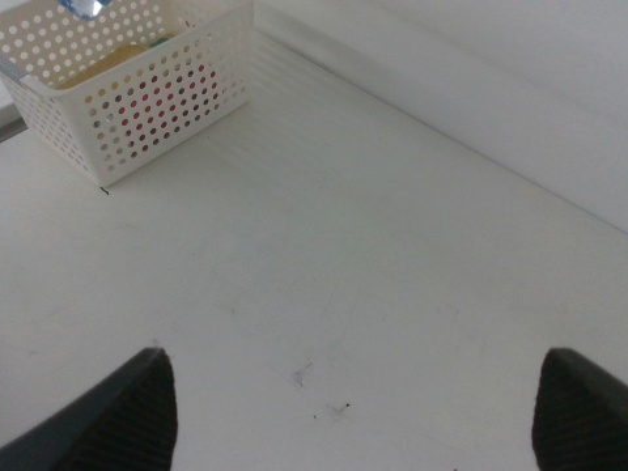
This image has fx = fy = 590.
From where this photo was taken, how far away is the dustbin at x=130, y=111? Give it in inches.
24.5 inches

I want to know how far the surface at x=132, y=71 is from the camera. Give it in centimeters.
58.8 centimeters

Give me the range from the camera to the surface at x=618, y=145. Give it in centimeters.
60.4 centimeters

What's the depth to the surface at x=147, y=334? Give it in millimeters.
558 millimeters

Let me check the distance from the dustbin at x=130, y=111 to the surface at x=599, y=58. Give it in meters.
0.470 meters

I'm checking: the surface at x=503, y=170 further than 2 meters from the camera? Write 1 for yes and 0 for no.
0

